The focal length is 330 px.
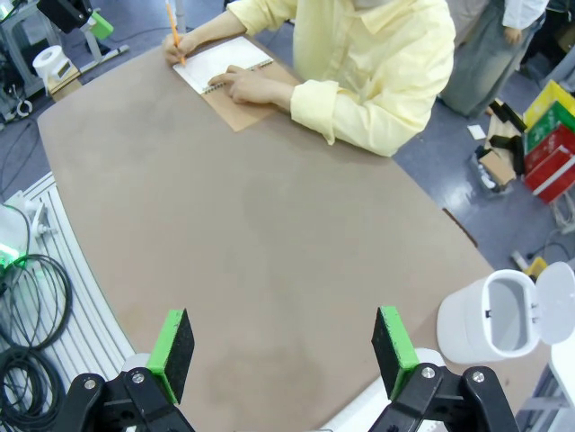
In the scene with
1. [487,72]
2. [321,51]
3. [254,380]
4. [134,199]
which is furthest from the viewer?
[487,72]

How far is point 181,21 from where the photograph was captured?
156.9 centimetres

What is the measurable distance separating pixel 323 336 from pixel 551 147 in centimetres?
210.2

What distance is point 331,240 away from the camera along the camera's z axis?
1.833 ft

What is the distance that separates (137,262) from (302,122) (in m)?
0.41

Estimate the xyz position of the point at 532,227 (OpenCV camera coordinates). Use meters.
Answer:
(1.609, 0.016, 1.720)

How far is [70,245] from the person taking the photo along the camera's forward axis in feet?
2.12

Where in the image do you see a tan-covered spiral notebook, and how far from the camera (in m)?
(225,64), 0.719 m

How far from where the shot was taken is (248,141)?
24.76 inches

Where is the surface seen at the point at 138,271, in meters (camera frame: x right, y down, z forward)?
(-0.248, 0.078, 0.503)

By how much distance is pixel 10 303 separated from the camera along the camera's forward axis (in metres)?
0.56

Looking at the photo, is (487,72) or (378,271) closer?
(378,271)

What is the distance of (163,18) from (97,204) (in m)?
2.47

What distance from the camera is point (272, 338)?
482 mm

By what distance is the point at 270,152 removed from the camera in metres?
0.62

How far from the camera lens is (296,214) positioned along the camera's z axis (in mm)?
573

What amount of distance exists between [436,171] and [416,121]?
137.9 cm

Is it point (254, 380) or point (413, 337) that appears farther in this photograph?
point (413, 337)

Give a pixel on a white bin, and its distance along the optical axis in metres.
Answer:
(499, 316), 0.479 metres
